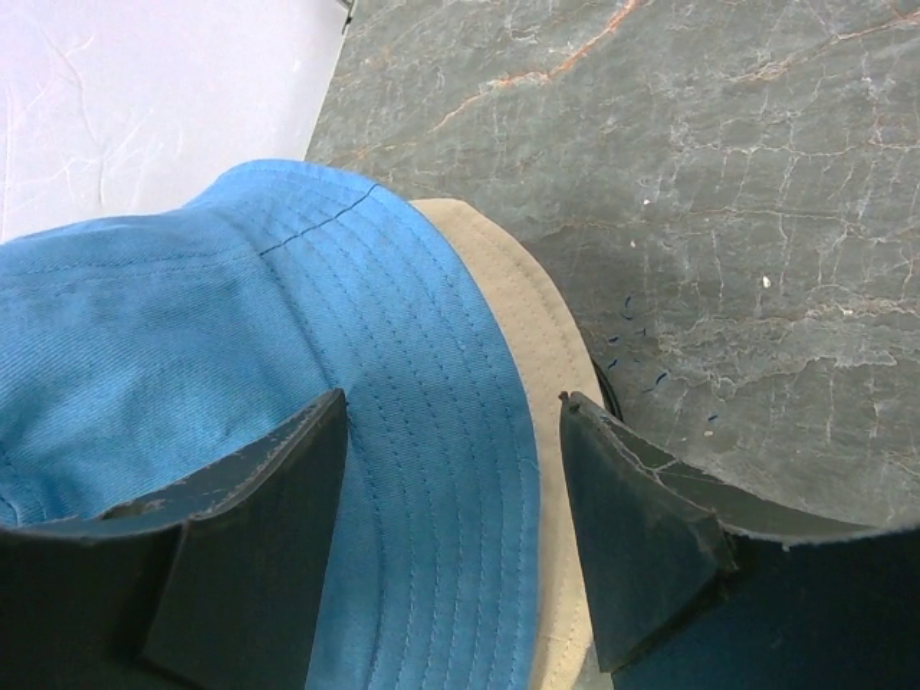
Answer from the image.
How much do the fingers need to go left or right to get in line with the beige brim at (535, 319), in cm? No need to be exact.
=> 3 cm right, more or less.
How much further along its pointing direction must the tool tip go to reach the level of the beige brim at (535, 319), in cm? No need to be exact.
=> 5 cm in the pointing direction.
